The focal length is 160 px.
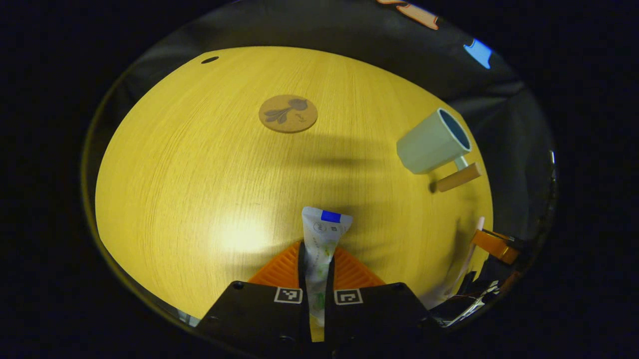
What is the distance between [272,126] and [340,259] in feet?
0.590

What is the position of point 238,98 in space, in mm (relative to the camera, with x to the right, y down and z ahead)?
(-123, -146, 186)

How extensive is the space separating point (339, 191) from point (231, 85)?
0.870ft

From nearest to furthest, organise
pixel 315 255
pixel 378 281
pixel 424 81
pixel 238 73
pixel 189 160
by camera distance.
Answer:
pixel 378 281 < pixel 315 255 < pixel 189 160 < pixel 238 73 < pixel 424 81

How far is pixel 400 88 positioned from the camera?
1.050 ft

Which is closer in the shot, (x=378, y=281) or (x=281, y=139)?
(x=378, y=281)

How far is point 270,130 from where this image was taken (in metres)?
0.184

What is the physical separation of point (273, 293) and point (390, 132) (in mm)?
275

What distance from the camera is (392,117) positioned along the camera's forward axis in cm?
25.2

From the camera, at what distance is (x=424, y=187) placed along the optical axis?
0.214m

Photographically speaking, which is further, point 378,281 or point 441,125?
point 441,125

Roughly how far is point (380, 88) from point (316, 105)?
0.641 ft

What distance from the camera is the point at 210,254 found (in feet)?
0.407

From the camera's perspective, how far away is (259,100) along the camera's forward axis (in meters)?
0.194

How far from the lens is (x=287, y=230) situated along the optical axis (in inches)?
6.02

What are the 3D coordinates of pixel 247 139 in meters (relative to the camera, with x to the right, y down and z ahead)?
(-0.088, -0.061, 0.173)

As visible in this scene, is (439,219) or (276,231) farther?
(439,219)

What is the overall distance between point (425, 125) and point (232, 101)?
0.273 metres

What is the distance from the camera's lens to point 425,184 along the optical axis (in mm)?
217

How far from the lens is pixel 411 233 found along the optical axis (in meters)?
0.185

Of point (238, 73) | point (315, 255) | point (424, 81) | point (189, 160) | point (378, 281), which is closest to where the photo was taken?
point (378, 281)

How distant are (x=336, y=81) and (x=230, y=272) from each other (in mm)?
376

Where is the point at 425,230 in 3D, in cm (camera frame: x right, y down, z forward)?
(15.9, 8.0, 19.3)
